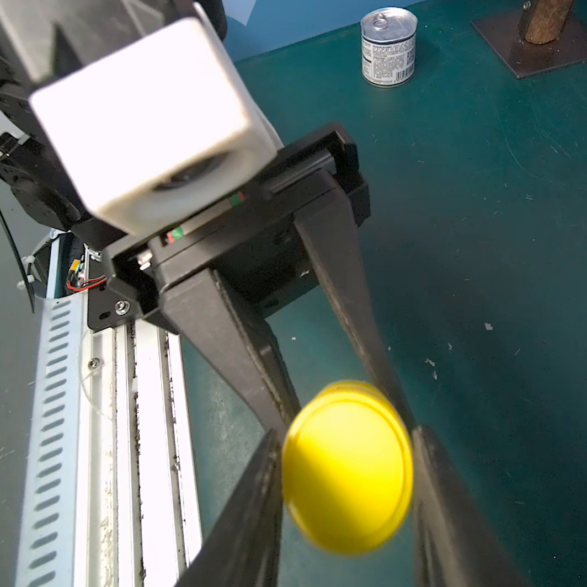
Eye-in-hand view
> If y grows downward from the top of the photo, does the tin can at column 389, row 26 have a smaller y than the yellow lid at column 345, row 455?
Yes
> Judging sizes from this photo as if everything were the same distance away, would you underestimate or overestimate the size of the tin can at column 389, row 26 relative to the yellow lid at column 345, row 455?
Underestimate
